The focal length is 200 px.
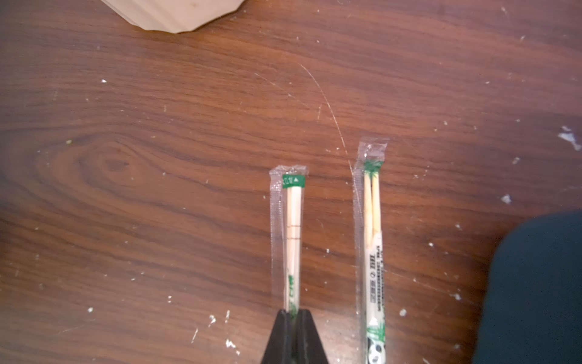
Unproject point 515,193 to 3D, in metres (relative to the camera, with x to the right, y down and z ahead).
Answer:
(0.141, -0.001, 0.128)

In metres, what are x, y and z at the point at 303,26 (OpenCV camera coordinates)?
(0.009, -0.114, 0.148)

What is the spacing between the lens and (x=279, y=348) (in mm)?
69

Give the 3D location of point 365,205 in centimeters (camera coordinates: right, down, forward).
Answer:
(4.8, 0.6, 13.3)

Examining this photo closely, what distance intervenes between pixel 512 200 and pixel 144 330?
9.91 inches

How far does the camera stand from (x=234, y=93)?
147 mm

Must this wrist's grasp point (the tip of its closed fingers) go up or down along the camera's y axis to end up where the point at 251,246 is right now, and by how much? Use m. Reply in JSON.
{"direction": "up", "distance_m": 0.018}

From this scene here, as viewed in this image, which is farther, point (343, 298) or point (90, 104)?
point (90, 104)

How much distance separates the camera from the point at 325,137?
0.459 ft

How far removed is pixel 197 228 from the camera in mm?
140

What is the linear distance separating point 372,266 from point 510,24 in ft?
0.582

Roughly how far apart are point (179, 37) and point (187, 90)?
40mm

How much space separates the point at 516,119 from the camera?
13.2 centimetres

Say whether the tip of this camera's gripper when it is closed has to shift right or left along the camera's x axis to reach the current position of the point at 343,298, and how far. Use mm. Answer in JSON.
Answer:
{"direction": "right", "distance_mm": 33}

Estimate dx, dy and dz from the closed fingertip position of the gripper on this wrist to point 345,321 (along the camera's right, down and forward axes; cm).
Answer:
(3.4, 2.4, 3.3)

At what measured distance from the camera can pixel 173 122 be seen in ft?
0.487

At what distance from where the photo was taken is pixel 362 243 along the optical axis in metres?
0.132

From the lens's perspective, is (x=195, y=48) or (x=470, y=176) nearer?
(x=470, y=176)

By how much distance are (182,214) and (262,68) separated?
11.2 cm

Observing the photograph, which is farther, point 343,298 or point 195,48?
point 195,48

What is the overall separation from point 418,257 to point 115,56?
0.256 metres

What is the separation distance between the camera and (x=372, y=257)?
0.423 ft

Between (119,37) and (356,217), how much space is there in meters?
0.218

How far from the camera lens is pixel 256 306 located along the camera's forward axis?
0.133 metres

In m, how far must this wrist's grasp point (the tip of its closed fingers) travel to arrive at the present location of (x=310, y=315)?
0.011
